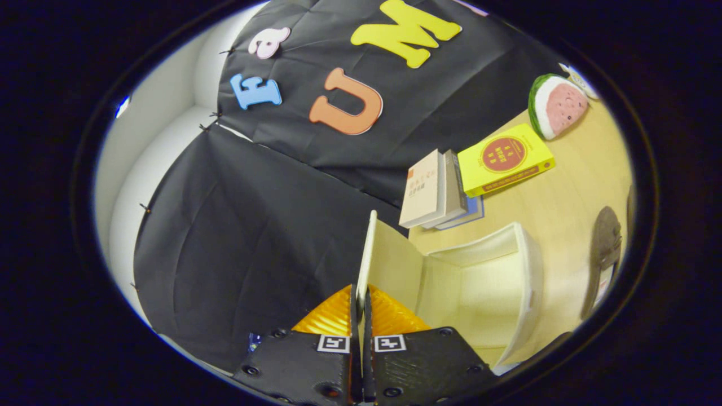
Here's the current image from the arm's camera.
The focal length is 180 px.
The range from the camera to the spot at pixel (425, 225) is 566 mm.
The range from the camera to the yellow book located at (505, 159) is 369 mm.
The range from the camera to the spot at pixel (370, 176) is 1004 mm.
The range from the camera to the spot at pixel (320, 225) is 1005 mm.
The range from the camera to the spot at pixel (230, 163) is 911 mm.
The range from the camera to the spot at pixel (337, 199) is 1061 mm.
